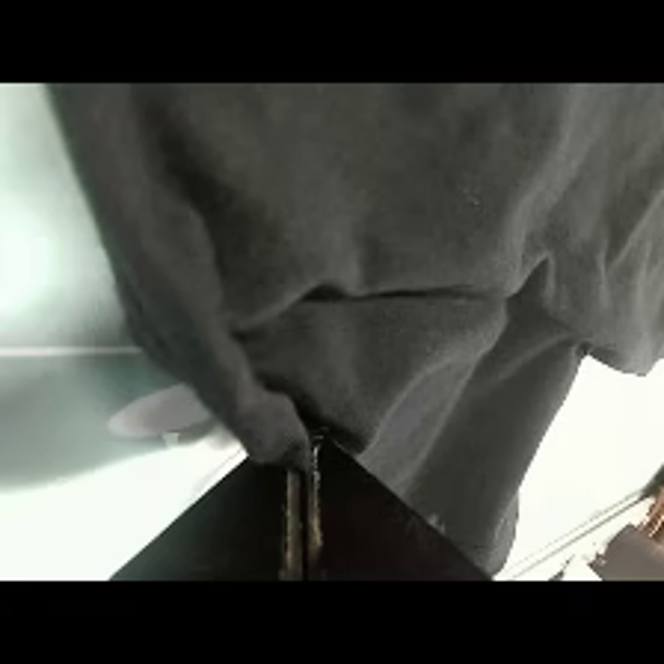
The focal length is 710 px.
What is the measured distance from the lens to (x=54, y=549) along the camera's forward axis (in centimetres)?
14.8

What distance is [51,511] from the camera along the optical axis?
140 mm

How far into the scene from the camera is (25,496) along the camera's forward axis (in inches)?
5.26

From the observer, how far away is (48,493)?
137 mm
